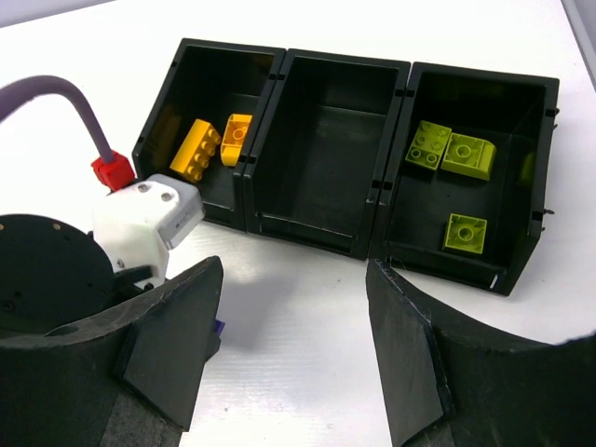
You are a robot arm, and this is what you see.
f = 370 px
Find the left/right offset of the long black three-section plastic tray at x=307, y=235 relative to the tips of the gripper.
0.6 cm right
